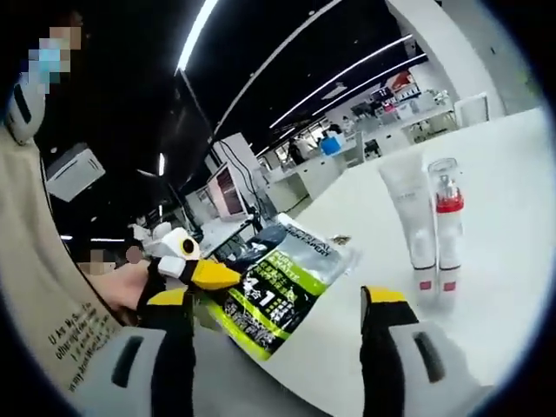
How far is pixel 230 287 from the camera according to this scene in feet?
0.507

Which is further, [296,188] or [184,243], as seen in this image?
[296,188]

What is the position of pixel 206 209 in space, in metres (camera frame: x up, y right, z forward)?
(-0.044, -2.046, 5.114)

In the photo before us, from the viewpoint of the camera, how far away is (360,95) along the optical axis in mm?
4248

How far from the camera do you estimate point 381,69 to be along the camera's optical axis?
337.3cm

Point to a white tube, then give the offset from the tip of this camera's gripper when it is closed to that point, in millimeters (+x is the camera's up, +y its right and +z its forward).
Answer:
(412, 214), offset (48, 154, 50)

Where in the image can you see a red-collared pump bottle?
(446, 217)

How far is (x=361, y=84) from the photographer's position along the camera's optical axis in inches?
159.06

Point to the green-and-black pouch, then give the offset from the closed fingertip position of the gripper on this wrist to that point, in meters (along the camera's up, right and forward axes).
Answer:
(276, 289), offset (-0.016, -0.011, 0.021)

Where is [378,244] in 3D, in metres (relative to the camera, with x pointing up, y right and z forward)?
(-0.079, 0.223, 0.348)

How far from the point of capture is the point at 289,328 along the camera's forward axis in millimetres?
123

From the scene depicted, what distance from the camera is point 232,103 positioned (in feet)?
10.839

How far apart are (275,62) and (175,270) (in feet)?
12.030

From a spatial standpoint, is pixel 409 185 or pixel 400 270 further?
pixel 400 270

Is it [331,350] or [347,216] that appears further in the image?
[347,216]

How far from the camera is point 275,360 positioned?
0.217 meters

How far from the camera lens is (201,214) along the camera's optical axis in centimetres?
507.8

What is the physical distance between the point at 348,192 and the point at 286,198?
3.265 meters

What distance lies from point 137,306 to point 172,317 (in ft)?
0.653

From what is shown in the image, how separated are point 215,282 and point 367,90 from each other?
233.48 inches
